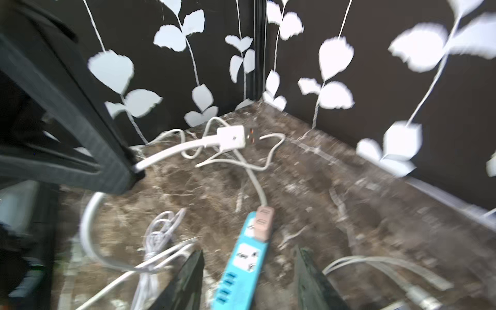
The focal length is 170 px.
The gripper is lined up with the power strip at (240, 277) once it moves 1.0 cm left and 18.3 cm down.
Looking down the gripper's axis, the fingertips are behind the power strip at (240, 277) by 10.2 cm.
